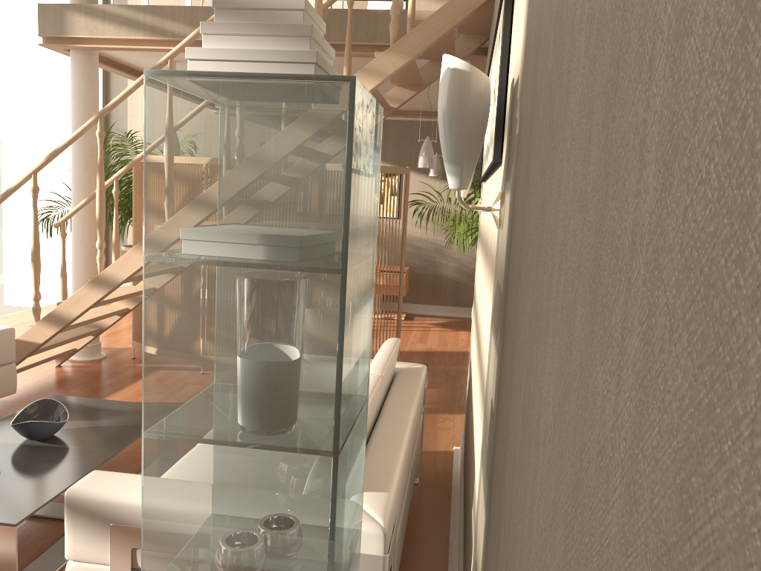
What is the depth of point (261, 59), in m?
1.214
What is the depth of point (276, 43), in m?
1.210
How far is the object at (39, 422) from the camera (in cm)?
287.2
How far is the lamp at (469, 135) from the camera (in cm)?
139.0
